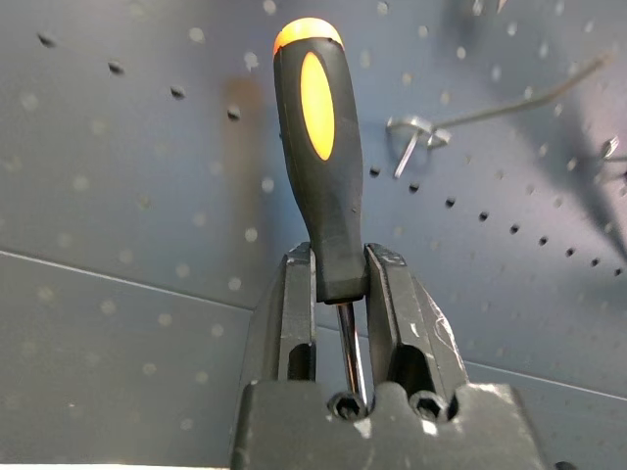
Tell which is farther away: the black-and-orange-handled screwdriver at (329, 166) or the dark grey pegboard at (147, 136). the dark grey pegboard
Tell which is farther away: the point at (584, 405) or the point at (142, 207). the point at (584, 405)
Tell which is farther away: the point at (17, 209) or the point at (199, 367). the point at (199, 367)
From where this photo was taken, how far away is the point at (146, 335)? around 6.7 inches
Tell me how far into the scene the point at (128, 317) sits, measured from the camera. around 6.6 inches
